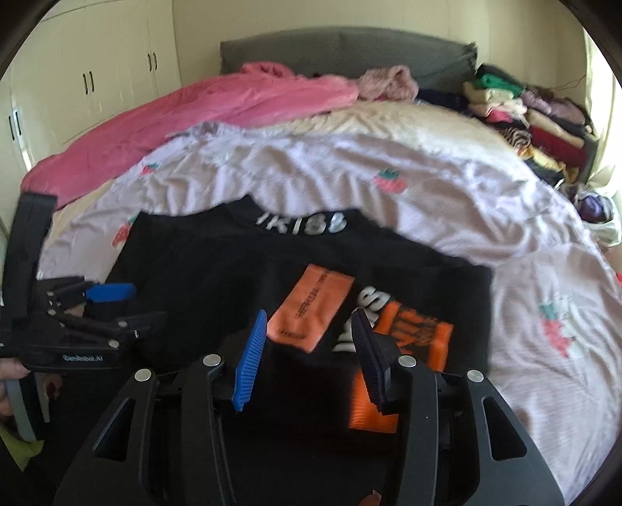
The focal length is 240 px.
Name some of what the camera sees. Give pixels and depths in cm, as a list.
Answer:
- pink blanket (217, 105): 64.6 cm

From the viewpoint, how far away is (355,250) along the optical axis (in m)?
0.21

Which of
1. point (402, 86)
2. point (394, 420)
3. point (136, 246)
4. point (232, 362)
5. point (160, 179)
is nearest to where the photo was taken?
point (232, 362)

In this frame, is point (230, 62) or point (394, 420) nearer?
point (394, 420)

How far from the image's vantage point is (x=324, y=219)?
23.9 cm

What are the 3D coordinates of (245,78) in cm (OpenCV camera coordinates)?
(-26.9, -75.0, 77.8)

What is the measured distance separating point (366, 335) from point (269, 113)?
2.668 ft

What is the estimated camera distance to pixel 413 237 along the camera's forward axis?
235mm

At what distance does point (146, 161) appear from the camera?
1.649ft

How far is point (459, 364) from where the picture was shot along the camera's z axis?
122 millimetres

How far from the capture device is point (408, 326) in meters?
0.15

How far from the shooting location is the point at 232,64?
152.1cm

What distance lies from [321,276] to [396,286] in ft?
0.20

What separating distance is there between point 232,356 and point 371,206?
247 mm

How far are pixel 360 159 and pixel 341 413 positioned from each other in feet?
1.20

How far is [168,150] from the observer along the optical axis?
54.9 cm

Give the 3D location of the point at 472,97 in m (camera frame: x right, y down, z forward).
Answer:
(1.106, -1.070, 1.060)

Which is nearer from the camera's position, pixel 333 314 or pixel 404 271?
pixel 333 314
